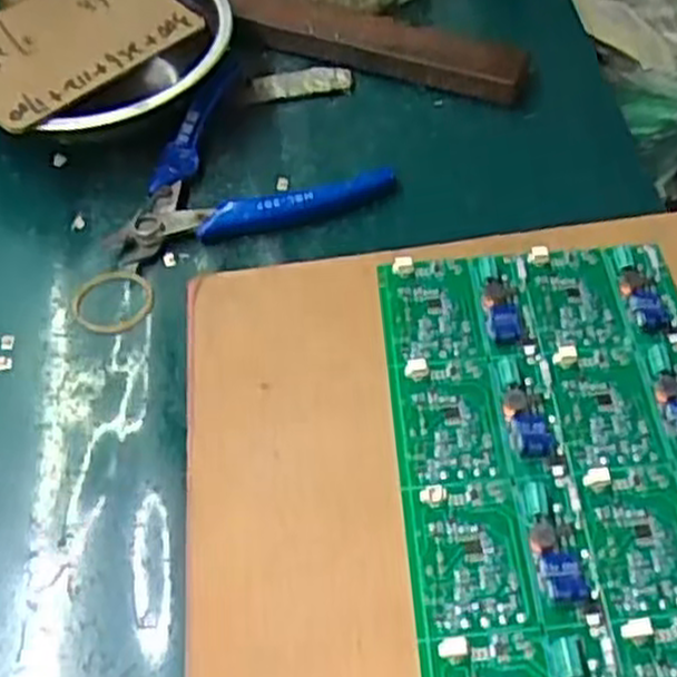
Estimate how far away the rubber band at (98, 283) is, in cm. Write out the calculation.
Edge pixels: (72, 302), (153, 302)
Actual size ~ 3.3 cm
Size in the image = 153 - 72 = 81 px
Focal length ~ 890 px
Depth = focal length * actual size / size in the image = 890 * 3.3 / 81 = 36.3 cm
